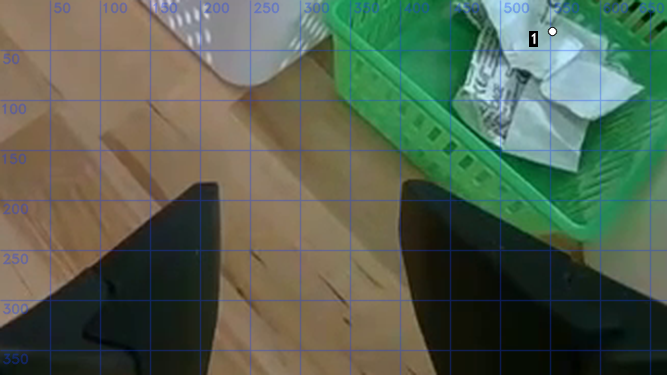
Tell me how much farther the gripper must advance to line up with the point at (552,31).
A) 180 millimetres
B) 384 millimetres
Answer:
A
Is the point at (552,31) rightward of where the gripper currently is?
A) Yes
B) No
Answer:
A
